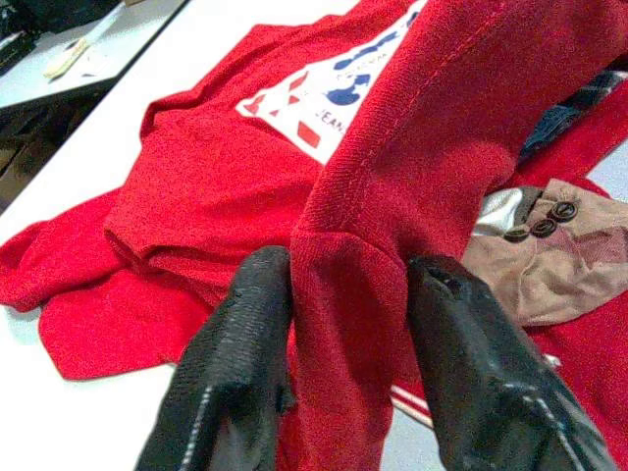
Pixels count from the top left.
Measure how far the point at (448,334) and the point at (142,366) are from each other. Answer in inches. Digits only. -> 10.6
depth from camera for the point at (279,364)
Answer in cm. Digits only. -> 6.9
